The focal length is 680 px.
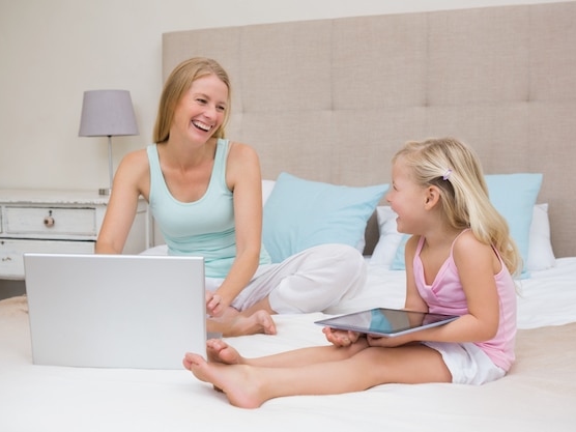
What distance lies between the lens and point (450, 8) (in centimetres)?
277

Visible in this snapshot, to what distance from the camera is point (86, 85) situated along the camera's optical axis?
3.36 meters

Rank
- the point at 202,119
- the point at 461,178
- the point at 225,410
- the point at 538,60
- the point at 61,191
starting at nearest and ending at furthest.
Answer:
the point at 225,410 → the point at 461,178 → the point at 202,119 → the point at 538,60 → the point at 61,191

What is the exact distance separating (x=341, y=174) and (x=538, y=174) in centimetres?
77

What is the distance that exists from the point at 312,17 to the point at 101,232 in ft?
5.20

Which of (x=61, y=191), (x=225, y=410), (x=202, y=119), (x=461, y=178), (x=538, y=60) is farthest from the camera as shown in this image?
(x=61, y=191)

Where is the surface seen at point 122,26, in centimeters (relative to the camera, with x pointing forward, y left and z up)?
(327, 79, 90)

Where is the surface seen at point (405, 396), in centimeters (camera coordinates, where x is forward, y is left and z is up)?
(119, -21, -31)

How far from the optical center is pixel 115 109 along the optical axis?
3.01 meters

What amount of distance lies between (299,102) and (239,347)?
1.58m

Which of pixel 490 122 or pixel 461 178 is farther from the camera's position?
pixel 490 122

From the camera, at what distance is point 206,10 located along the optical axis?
10.2 ft

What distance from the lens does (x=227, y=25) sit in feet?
10.1

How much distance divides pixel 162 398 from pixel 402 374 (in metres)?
0.45

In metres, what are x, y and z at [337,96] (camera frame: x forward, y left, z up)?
(2.82, -0.20, 0.49)

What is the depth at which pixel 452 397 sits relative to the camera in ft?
3.88

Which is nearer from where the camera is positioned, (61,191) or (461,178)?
(461,178)

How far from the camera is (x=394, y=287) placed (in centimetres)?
210

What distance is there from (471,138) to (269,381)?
1.76 meters

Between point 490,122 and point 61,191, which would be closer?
point 490,122

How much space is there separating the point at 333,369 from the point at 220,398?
8.3 inches

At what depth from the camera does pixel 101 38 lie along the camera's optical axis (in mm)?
3311

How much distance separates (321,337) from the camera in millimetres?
1591
